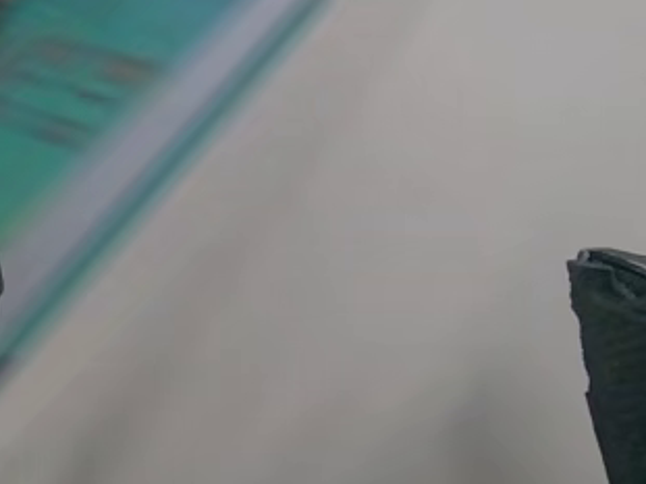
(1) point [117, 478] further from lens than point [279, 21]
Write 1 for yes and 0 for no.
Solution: 0
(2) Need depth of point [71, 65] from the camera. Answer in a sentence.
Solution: Its depth is about 19.9 cm.
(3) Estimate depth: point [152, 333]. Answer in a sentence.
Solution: Its depth is about 17.3 cm.
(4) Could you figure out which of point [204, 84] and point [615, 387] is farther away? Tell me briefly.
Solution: Farther: point [204, 84]
